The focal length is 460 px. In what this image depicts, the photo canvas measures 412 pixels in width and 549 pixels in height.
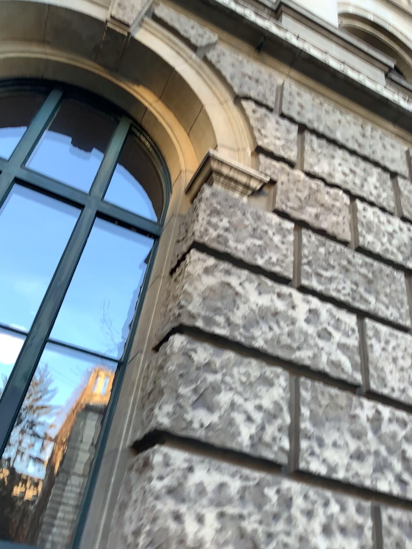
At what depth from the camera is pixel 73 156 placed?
4.51m

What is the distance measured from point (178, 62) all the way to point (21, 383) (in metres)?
2.48

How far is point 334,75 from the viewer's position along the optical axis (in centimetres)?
399

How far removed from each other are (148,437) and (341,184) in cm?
228

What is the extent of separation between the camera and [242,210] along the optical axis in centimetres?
272

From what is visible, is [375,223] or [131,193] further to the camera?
[131,193]

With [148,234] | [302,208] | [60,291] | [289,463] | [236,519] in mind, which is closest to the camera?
[236,519]

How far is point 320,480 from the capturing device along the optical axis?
2.06 m

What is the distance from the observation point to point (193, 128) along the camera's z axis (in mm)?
3377

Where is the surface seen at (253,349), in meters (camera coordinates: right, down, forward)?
(0.24, 0.40, 2.25)

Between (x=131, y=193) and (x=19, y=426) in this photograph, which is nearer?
(x=19, y=426)

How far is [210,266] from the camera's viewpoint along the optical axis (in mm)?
2400

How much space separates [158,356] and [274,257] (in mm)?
928

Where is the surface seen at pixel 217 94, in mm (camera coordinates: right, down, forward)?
(84, -1278, 3332)

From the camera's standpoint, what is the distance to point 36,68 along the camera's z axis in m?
3.35

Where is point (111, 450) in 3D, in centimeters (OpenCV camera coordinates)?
(-46, 88, 222)

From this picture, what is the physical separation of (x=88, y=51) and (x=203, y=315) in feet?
7.60

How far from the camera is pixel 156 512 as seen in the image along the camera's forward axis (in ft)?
5.56

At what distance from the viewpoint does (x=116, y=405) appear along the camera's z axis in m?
2.49

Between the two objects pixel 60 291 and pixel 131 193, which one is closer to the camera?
pixel 60 291

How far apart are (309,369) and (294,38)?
2.90m

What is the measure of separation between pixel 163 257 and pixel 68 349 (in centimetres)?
78

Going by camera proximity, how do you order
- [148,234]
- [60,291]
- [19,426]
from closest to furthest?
[19,426]
[60,291]
[148,234]
